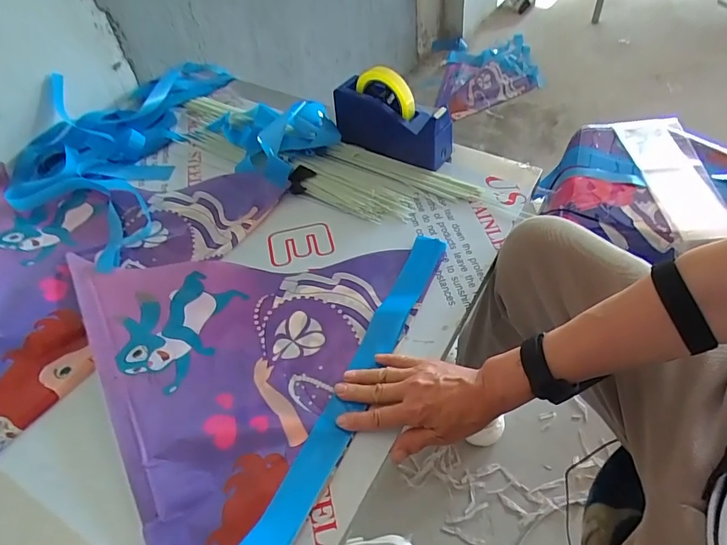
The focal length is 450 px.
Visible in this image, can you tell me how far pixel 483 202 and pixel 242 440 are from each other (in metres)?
0.478

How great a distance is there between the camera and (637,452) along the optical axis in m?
0.391

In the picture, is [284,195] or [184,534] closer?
[184,534]

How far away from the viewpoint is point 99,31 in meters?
0.851

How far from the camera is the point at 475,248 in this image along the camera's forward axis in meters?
0.651

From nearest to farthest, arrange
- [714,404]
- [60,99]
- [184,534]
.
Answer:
1. [714,404]
2. [184,534]
3. [60,99]

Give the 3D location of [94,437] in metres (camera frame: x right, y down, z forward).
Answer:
(-0.284, 0.176, 0.515)

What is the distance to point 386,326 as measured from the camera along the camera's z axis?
22.49 inches

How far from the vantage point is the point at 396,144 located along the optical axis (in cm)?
75.3

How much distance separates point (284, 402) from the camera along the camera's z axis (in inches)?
20.68

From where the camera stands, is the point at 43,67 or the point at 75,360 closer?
the point at 75,360

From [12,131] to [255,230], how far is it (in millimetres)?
450

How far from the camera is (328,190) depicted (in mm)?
741

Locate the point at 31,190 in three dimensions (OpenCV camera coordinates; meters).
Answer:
(-0.519, -0.130, 0.771)

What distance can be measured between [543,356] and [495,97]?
1603 mm

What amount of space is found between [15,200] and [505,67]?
5.861ft

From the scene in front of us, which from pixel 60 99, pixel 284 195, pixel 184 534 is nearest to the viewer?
pixel 184 534

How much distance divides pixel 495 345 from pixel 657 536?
37.2 cm

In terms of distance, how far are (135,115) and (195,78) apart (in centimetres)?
15.8

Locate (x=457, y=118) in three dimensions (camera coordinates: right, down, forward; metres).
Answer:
(0.358, -0.584, 1.686)

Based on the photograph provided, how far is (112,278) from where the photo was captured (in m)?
0.642

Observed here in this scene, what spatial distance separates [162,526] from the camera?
451 millimetres
